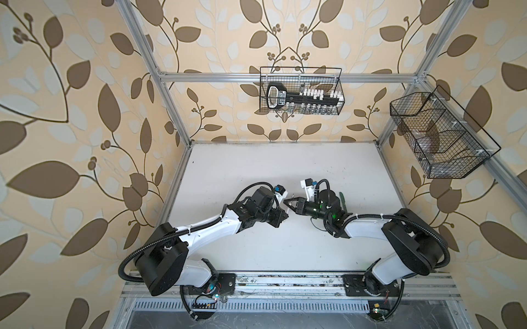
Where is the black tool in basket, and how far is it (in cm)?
(277, 97), 85.4 cm
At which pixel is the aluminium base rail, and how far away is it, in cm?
(256, 292), 73.8 cm
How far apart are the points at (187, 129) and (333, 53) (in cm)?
88.3
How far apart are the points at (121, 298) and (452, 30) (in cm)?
158.2
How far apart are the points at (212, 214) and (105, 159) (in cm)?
42.3
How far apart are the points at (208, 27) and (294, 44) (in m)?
0.353
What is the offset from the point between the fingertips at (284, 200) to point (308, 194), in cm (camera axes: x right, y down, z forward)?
9.0, -3.4, -5.6
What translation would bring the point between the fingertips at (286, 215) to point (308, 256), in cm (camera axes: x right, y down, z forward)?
8.7, 16.5, -0.5
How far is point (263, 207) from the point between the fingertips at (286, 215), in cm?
19.4
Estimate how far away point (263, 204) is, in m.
0.661
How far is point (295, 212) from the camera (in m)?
0.763
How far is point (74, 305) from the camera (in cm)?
56.0
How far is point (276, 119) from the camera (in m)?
1.131
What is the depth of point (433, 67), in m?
0.869
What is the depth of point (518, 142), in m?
0.561
